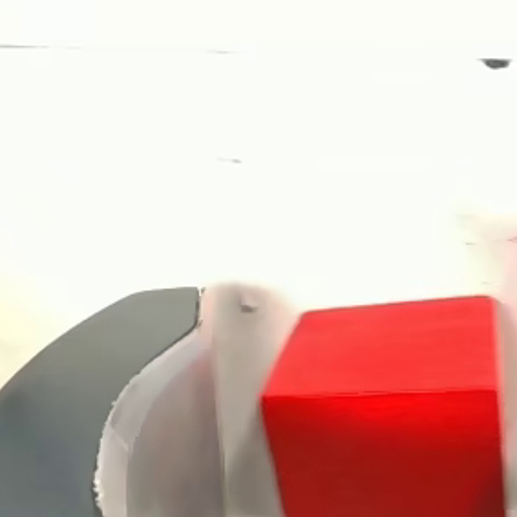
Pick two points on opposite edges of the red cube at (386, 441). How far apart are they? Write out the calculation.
Physical size ≈ 3.8 cm
Edges: (271, 448), (501, 435)
Apparent size = √((501 − 271)² + (448 − 435)²) = 230 px
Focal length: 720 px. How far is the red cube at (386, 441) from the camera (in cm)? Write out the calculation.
Distance from the camera = focal length × physical size ÷ apparent size = 720 × 3.8 ÷ 230 = 11.9 cm
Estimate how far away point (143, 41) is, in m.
0.14
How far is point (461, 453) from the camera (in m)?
0.12
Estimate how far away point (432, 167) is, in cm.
13.6
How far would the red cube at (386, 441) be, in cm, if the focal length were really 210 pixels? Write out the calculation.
Distance from the camera = focal length × physical size ÷ apparent size = 210 × 3.8 ÷ 230 = 3.5 cm
